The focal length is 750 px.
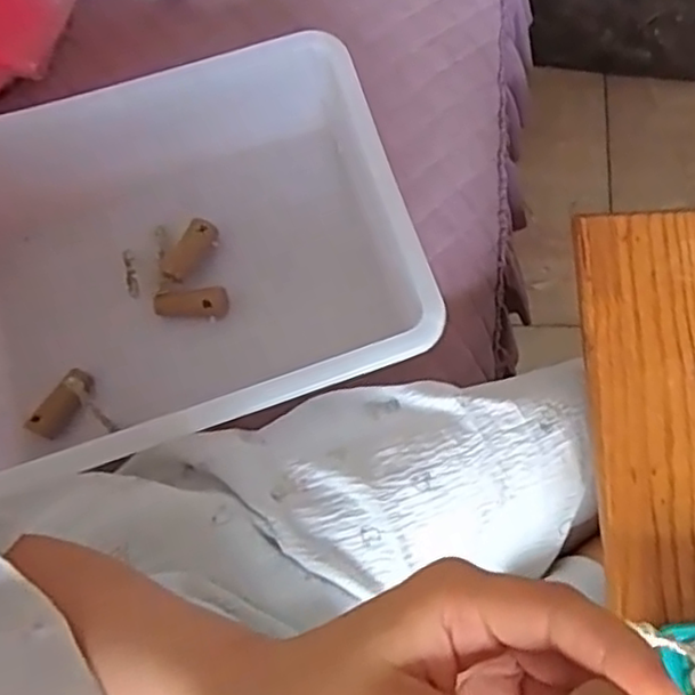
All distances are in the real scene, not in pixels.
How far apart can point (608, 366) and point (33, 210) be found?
445 mm

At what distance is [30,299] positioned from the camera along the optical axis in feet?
2.203

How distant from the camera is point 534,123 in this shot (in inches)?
44.52

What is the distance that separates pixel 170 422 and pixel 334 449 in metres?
0.101

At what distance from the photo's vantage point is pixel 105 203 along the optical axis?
62.2cm

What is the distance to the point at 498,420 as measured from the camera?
19.21 inches

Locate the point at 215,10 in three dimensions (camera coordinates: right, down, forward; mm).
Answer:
(-112, -303, 670)

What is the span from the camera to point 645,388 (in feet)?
1.474

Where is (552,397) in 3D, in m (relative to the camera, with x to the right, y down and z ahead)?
(0.143, 0.032, 0.498)

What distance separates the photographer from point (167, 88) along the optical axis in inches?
21.45

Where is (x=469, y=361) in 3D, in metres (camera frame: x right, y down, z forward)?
(0.104, 0.009, 0.606)

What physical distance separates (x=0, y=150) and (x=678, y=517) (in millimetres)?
512

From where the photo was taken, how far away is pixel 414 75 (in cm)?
65.2

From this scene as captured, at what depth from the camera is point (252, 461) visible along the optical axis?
1.651 ft

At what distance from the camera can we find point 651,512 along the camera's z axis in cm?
42.5
